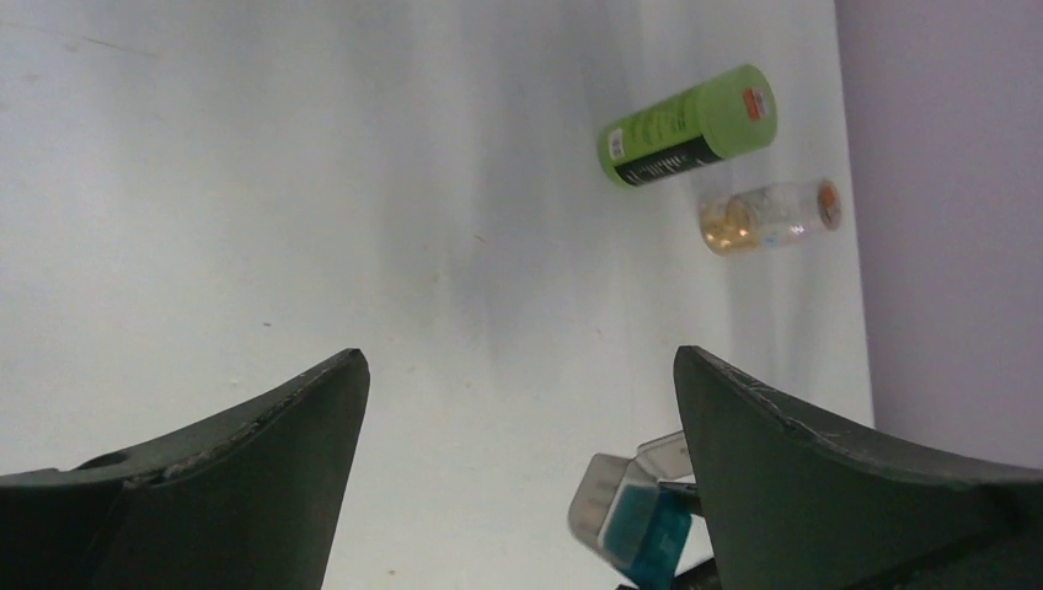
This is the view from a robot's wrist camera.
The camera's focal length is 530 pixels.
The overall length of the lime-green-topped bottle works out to 4.4 in.
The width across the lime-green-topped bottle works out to 1.8 in.
